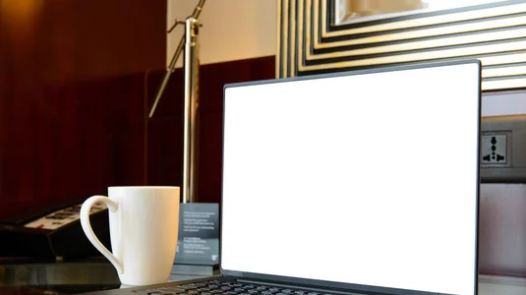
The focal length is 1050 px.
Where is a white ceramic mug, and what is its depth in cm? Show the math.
Pixel: (139, 231)
Endpoints: (129, 187), (150, 283)
Span in the image = √((150 − 129)² + (283 − 187)²) = 98 px
Actual span ≈ 10.6 cm
Depth = focal length × actual span ÷ span in the image = 1050 × 10.6 ÷ 98 = 113.6 cm
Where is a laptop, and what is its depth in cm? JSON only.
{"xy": [333, 210], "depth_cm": 103.2}
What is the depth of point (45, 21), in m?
1.536
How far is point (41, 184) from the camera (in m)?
1.543
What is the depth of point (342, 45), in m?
1.370
